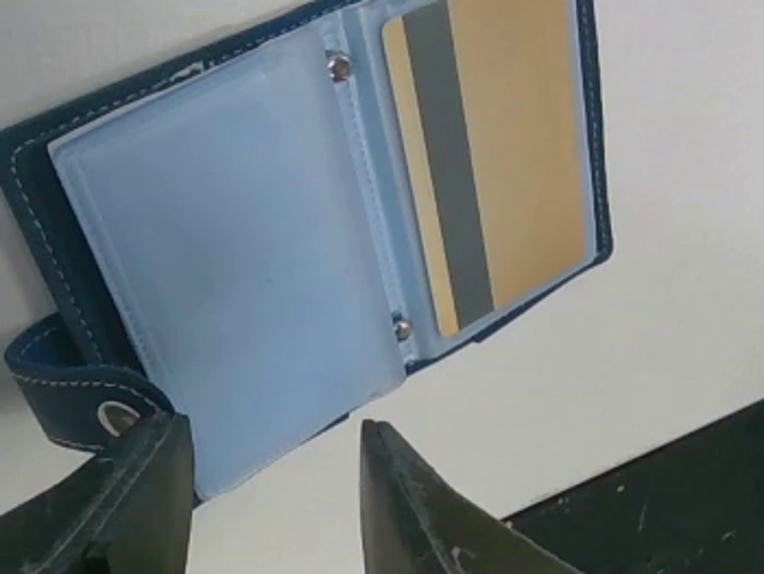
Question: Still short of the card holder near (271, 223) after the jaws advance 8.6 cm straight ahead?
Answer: no

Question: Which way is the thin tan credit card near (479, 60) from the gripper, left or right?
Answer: For the thin tan credit card near (479, 60), it's right.

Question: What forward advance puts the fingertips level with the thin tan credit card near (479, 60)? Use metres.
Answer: Around 0.099 m forward.

